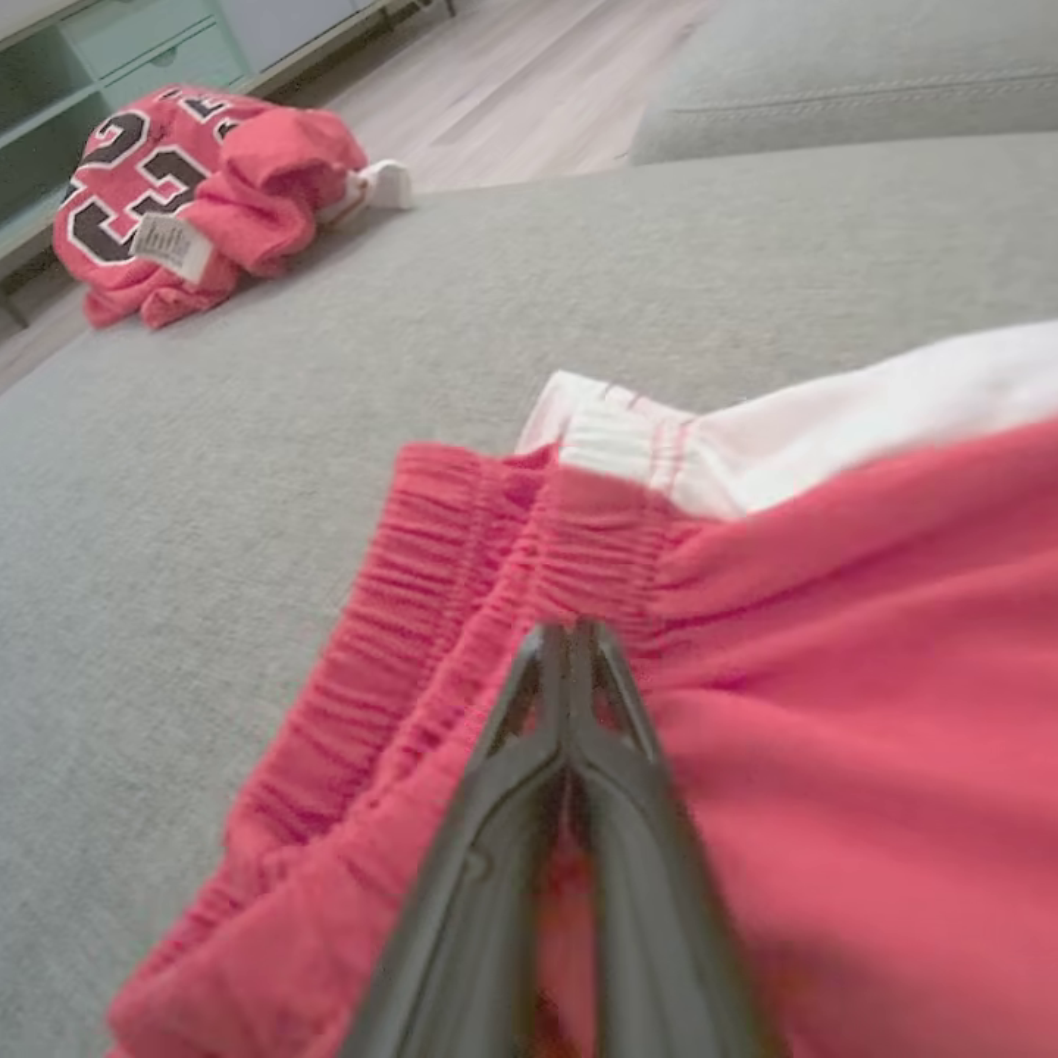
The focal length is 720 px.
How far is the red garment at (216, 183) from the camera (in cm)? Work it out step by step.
Actual size ≈ 16.4 cm
Edge pixels: (61, 258), (342, 123)
Apparent size = sqrt((342 - 61)^2 + (258 - 123)^2) = 312 px
Distance = focal length * actual size / apparent size = 720 * 16.4 / 312 = 37.8 cm
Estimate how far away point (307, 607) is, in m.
0.171
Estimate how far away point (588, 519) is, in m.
0.113
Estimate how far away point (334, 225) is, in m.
0.361
